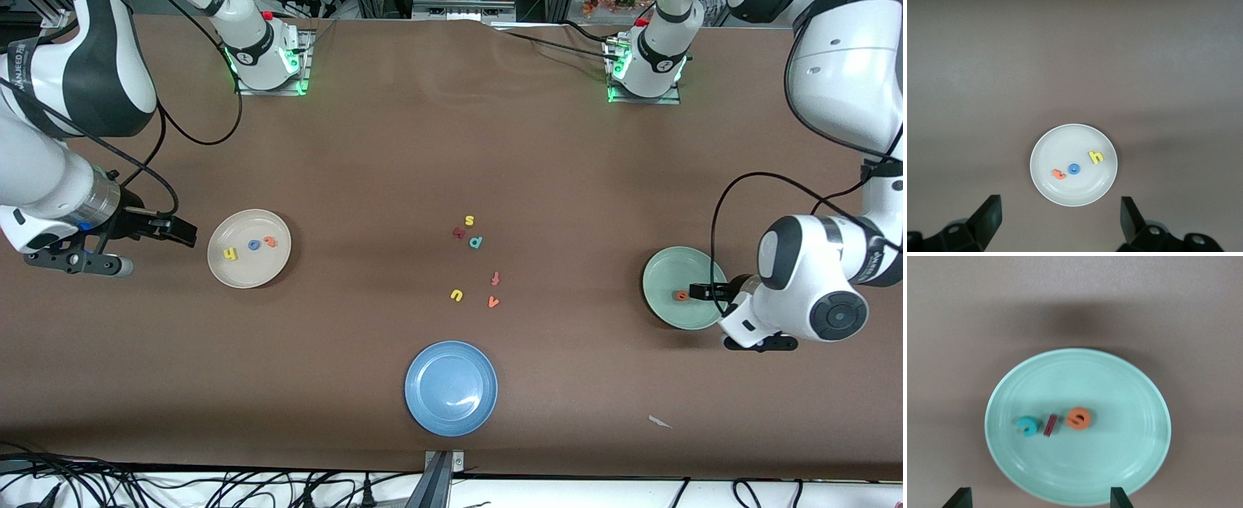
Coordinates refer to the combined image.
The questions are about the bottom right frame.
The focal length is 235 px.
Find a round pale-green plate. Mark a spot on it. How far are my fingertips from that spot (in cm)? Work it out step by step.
Where the fingertips would meet: pixel (1042, 492), depth ≈ 16.4 cm
Round pale-green plate: pixel (1082, 461), depth ≈ 28.3 cm
Ahead = object depth − fingertip depth = 28.3 − 16.4 = 11.9 cm
Right of the fingertips ≈ 4.1 cm
Down from the fingertips ≈ 0.8 cm
Distance = √(ahead² + right² + down²) = √(11.9² + 4.1² + 0.8²) = 12.6 cm
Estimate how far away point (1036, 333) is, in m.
0.228
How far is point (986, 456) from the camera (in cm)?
30.3
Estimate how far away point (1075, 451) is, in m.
0.278
